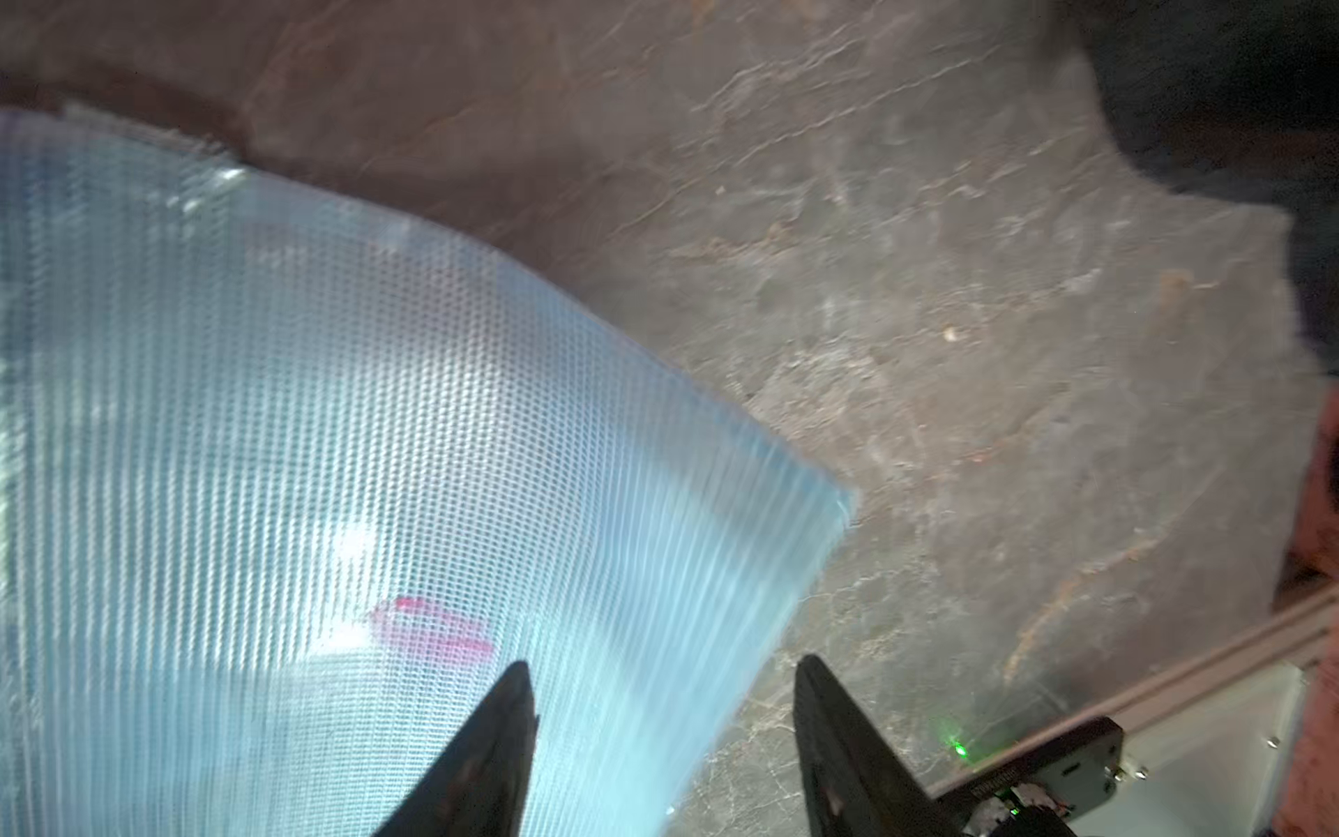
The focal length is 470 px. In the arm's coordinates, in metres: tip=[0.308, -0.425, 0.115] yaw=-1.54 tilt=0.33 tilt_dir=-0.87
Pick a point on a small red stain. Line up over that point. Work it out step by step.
Small red stain: at (432, 628)
Going straight down, the gripper lands at: (602, 484)
Offset right in the image ≈ -0.066 m
Offset up in the image ≈ -0.046 m
Image right, in the arm's axes = (cos(yaw), sin(yaw)) = (cos(-1.54), sin(-1.54)) = (0.031, -1.000)
Image up, in the arm's axes = (-sin(yaw), cos(yaw)) = (1.000, 0.031)
Move = offset right × image right + offset up × image up = -0.066 × (0.031, -1.000) + (-0.046) × (1.000, 0.031) = (-0.048, 0.065) m
Goal = tip + move = (0.308, -0.425) + (-0.048, 0.065) = (0.260, -0.360) m
Length of the move = √((-0.048)² + 0.065²) = 0.081 m
Lined up before the move (within 0.02 m)? 0.081 ≥ 0.02, so no
